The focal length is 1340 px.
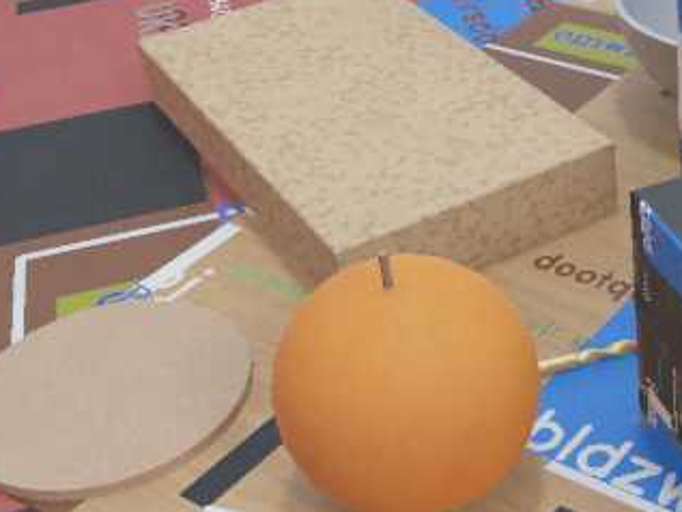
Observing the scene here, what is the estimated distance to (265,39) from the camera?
0.551 m

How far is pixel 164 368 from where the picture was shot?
423 millimetres

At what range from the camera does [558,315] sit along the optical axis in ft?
1.373

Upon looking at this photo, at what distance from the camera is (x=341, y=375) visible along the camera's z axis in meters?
0.323

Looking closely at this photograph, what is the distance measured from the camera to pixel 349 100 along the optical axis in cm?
49.8

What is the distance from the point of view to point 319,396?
0.326 metres

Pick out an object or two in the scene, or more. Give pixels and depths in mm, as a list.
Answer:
- coaster (104, 401): 415 mm

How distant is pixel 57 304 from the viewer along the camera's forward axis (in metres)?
0.471

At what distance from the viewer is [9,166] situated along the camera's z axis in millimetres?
557
